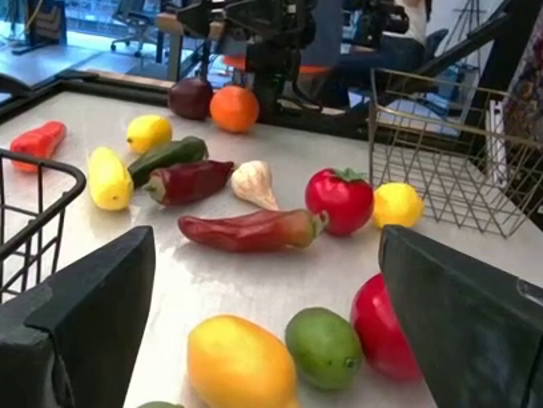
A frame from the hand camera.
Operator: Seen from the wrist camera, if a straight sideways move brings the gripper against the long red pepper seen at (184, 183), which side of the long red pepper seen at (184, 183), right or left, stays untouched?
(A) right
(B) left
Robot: (B)
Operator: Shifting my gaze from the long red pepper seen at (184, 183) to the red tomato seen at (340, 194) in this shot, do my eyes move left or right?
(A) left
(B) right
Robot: (B)
